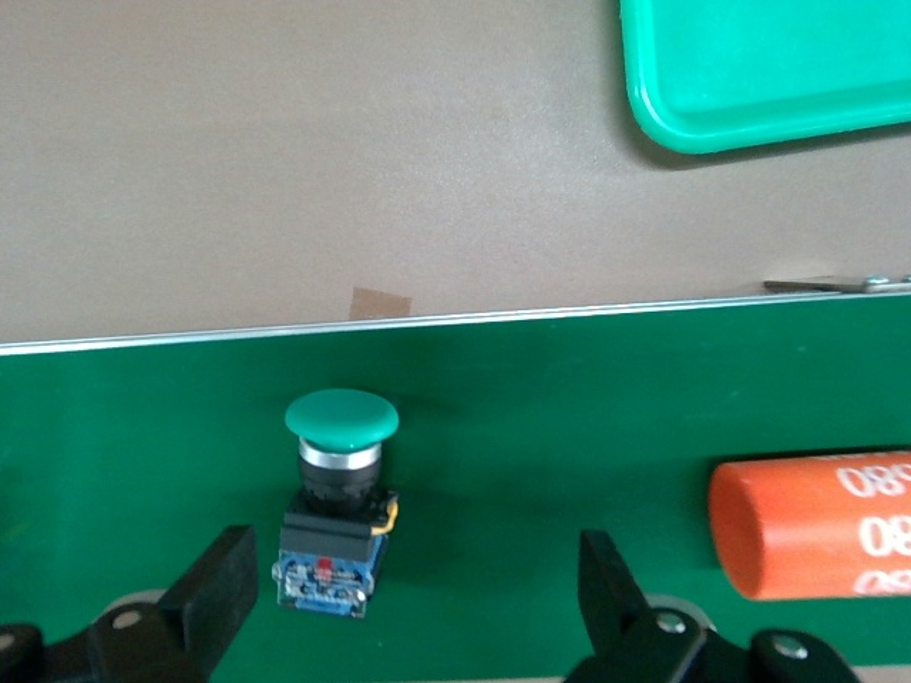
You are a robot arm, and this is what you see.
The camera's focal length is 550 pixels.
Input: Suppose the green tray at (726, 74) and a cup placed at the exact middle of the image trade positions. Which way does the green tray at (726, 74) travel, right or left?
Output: Left
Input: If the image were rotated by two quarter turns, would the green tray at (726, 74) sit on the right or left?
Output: Left
